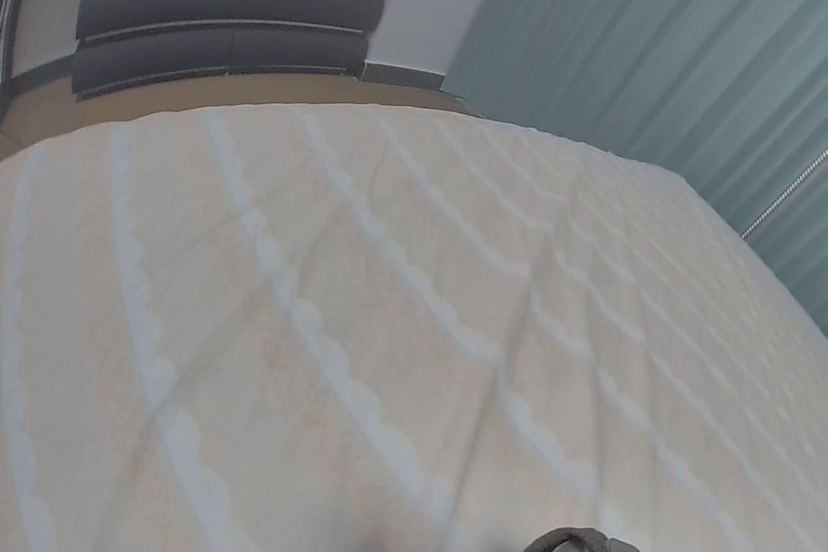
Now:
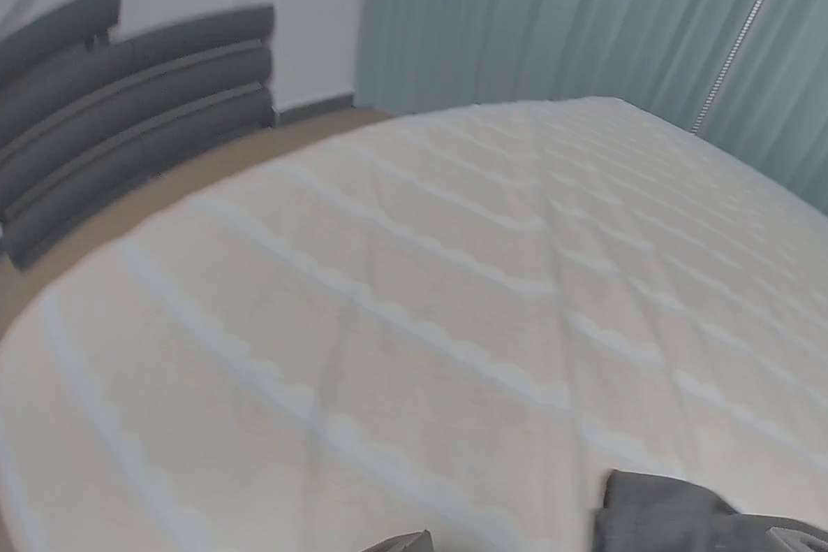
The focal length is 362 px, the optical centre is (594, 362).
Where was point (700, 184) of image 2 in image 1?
[726, 287]
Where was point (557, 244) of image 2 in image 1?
[535, 302]
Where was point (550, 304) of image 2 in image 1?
[487, 373]
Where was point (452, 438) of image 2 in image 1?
[287, 497]
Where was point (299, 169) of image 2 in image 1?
[314, 122]
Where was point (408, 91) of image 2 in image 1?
[493, 96]
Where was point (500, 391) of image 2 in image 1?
[371, 461]
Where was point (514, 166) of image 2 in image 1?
[536, 203]
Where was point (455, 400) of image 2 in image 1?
[314, 452]
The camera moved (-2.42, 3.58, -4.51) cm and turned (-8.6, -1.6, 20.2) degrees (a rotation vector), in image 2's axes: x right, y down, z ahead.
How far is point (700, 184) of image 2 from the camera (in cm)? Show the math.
In image 1: (726, 287)
Lens distortion: too large to triangulate
Estimated depth ≈ 61.9 cm
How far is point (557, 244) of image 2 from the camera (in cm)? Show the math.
In image 1: (535, 302)
Lens distortion: small
Without the rotation = (535, 302) rotated by (8.6, 1.6, -20.2) degrees = (516, 269)
Shift in x = 516 - 557 = -41 px
Pixels from centre = 516 - 594 = -78 px
Depth = (focal length · move right - pixels from centre · move ahead) / shift = (362 · (-2.42) - (-78) · (-4.51)) / (-41) = (-876.04 - 351.78) / (-41) = -1227.82 / (-41) = 29.9 cm
